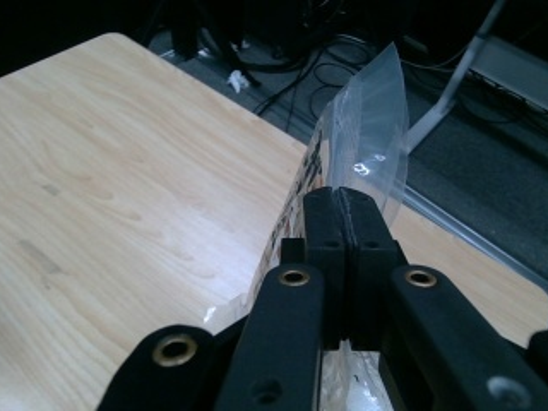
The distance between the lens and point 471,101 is 63 inches.
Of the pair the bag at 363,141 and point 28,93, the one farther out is point 28,93.
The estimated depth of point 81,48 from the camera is 25 inches.
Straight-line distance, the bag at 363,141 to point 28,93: 23 inches.
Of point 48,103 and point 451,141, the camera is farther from point 451,141.
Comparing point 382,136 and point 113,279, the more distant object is point 113,279.
